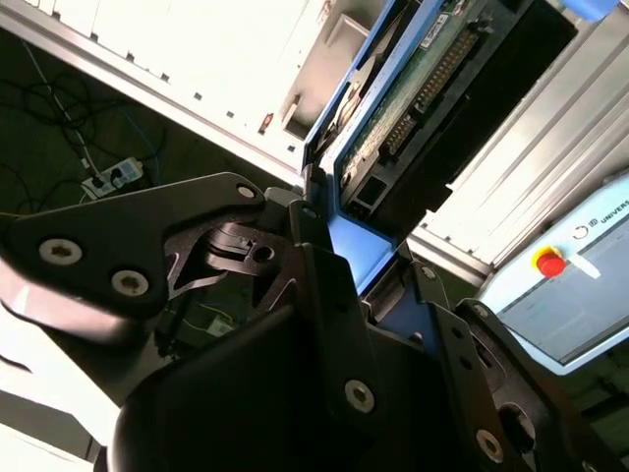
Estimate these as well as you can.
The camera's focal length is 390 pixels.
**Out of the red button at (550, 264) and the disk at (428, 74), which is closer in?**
the disk

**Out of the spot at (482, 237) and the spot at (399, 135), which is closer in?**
the spot at (399, 135)

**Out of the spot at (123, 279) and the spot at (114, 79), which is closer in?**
the spot at (123, 279)

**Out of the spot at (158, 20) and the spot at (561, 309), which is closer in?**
the spot at (158, 20)

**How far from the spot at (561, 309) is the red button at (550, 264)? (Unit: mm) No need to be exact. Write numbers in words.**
one hundred three millimetres

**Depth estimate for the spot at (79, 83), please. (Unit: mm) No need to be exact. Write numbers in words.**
one thousand two hundred thirteen millimetres

